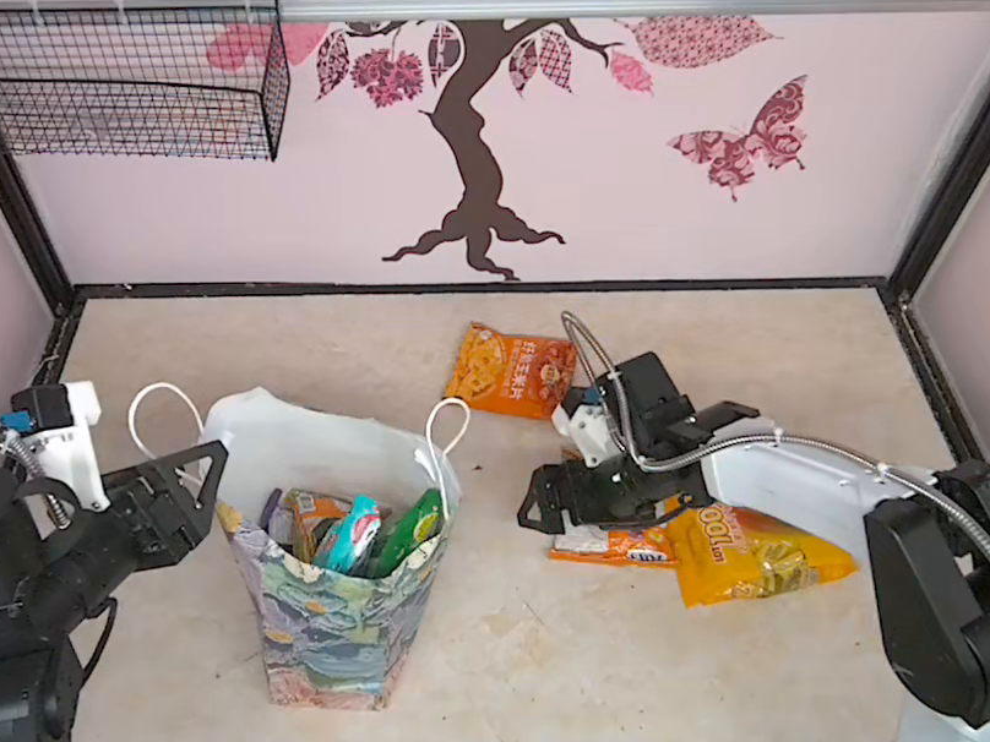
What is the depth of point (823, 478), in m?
0.594
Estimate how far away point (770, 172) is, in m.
1.169
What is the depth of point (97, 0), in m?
0.915
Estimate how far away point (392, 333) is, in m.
1.185
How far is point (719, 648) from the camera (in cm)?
91.4
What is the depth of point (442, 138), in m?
1.111
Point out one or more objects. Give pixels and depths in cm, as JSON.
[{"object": "green white snack bag", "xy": [423, 519], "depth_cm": 77.3}, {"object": "orange mango snack bag", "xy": [314, 513], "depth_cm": 89.9}, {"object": "patterned paper gift bag", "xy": [337, 536], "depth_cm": 73.3}, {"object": "teal snack packet", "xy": [357, 544], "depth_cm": 74.3}, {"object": "black wire basket", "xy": [47, 88], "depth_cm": 122.6}]
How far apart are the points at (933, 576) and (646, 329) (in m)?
0.703
